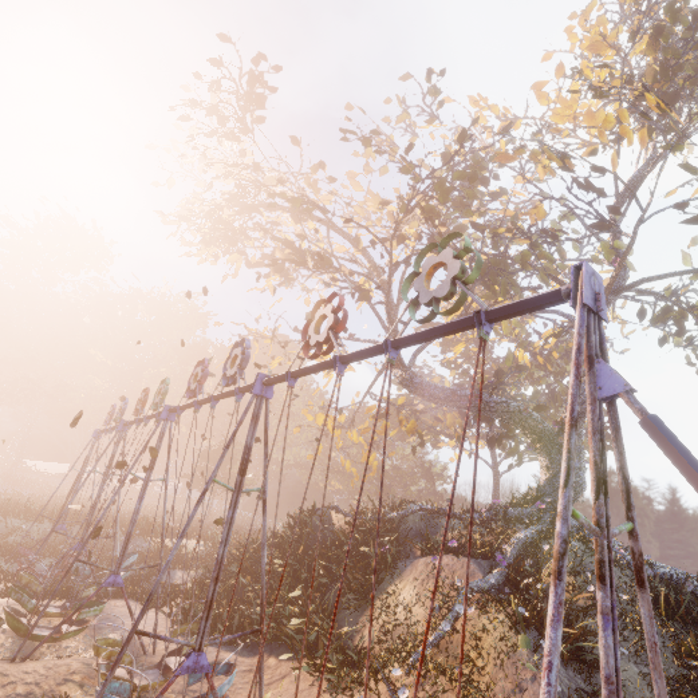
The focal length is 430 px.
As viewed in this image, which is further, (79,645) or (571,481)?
(79,645)

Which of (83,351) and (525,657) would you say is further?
(83,351)

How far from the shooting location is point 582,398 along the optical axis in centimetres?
1888

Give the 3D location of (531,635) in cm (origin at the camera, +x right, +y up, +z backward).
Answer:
(442, -690, -1029)

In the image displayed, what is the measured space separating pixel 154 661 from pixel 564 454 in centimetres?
1268

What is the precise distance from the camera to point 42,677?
958 centimetres

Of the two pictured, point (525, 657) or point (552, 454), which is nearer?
point (525, 657)

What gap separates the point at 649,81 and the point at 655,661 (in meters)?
26.6

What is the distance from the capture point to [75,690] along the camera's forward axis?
31.4 feet

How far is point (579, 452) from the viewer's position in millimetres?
18491

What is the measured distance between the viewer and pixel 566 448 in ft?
9.31

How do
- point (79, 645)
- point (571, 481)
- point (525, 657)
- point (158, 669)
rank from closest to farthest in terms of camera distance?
point (571, 481) → point (525, 657) → point (158, 669) → point (79, 645)

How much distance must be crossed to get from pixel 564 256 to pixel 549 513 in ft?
34.2

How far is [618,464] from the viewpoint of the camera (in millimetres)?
3299

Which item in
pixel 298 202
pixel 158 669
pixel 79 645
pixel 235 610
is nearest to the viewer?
pixel 158 669

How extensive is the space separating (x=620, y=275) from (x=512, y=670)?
1872 centimetres

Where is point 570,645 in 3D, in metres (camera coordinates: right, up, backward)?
(5.31, -7.07, -10.18)

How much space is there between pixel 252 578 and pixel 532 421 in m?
13.5

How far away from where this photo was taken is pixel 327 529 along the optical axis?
1656cm

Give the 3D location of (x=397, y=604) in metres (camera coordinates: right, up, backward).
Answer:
(1.44, -7.46, -12.59)

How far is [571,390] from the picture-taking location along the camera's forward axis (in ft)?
10.00

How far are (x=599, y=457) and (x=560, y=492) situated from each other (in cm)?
57

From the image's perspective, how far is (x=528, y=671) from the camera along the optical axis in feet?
30.3
